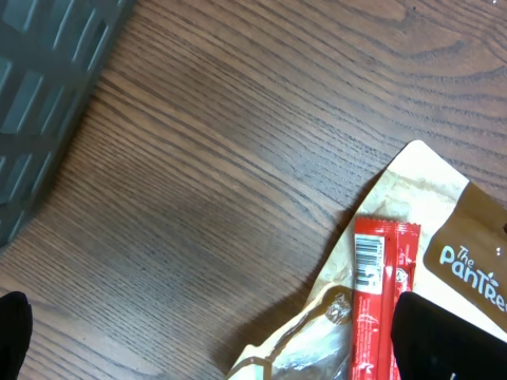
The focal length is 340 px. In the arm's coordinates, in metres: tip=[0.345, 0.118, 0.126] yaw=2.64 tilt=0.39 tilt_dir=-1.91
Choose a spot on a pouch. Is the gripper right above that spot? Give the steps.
Pouch: pixel (458, 248)
Where the gripper would land: (218, 228)
Error right in the image ≈ 0.141 m
Error up in the image ≈ -0.006 m
Image right, in the arm's axes = (cos(yaw), sin(yaw)) = (cos(2.64), sin(2.64)) = (-0.877, 0.481)
Image up, in the arm's axes = (-sin(yaw), cos(yaw)) = (-0.481, -0.877)
Move = error right · image right + error up · image up = 0.141 · (-0.877, 0.481) + (-0.006) · (-0.481, -0.877) = (-0.121, 0.073) m
Goal = tip + move = (0.345, 0.118) + (-0.121, 0.073) = (0.224, 0.191) m
Length of the move = √((-0.121)² + 0.073²) = 0.141 m
Lined up (within 0.02 m)? 0.141 ≥ 0.02, so no
